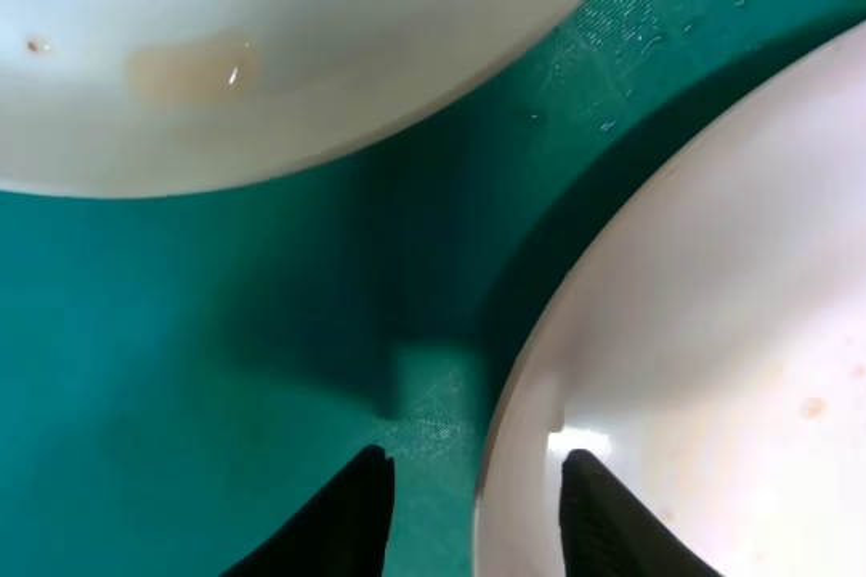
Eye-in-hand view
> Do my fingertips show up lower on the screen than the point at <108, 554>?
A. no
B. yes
A
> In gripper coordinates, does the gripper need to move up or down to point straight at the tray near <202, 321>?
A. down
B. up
B
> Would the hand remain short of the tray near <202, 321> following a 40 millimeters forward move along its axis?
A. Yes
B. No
B
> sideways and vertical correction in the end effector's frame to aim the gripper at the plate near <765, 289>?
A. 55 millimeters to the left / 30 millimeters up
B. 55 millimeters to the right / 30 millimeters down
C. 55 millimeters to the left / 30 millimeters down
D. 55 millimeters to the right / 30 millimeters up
D
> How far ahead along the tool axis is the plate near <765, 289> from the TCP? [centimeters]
1.6 centimeters
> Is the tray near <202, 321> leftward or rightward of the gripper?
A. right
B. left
B
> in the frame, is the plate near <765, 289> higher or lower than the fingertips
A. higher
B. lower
A
